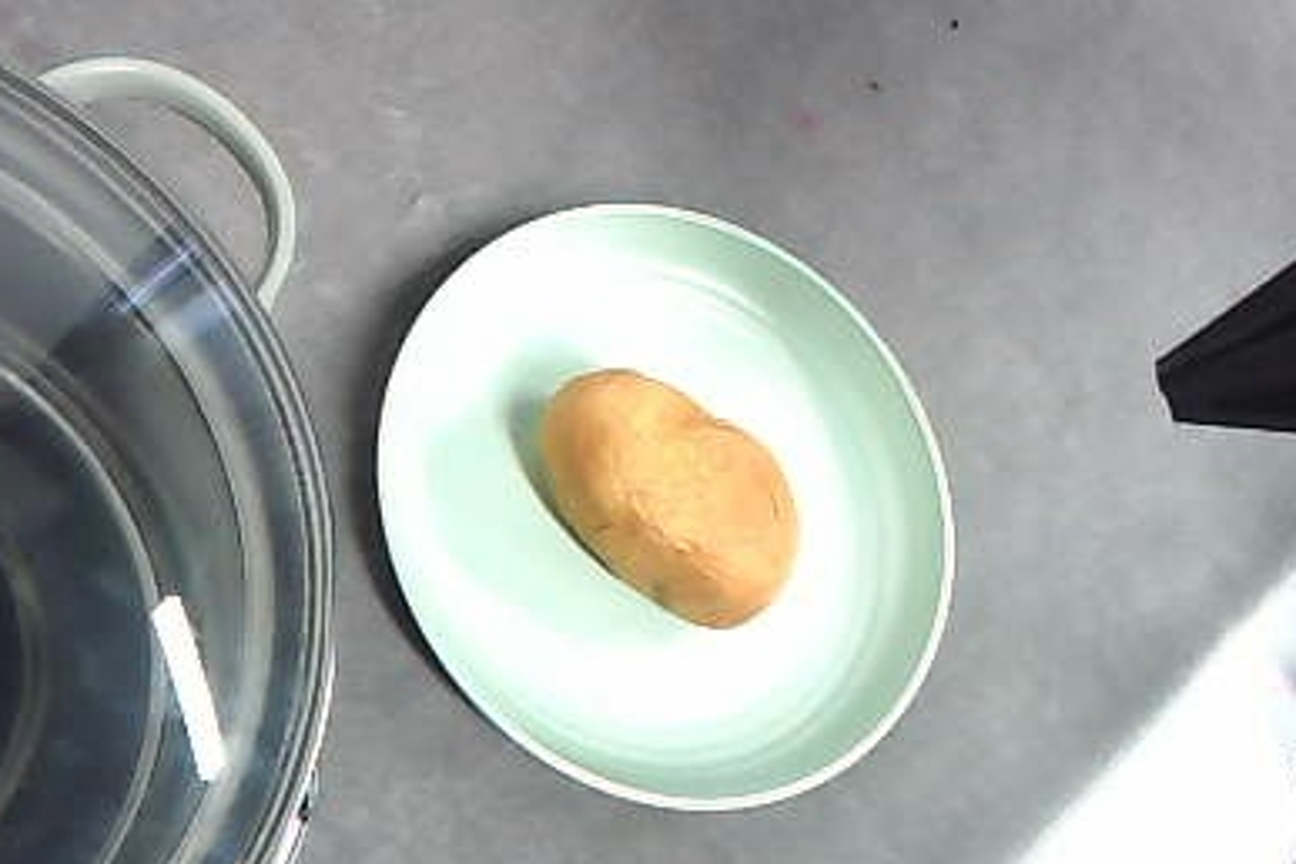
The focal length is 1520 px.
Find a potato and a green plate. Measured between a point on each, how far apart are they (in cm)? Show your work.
Potato: at (671, 490), depth ~ 46.8 cm
Green plate: at (654, 708), depth ~ 49.5 cm
Gap in the image plane ~ 6.9 cm
Depth gap = 49.5 - 46.8 = 2.7 cm
Straight-line distance = sqrt(gap in the image plane**2 + depth gap**2) = sqrt(6.9**2 + 2.7**2) = 7.4 cm
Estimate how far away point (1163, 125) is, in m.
0.64
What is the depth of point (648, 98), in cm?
55.6
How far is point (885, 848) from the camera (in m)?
0.51
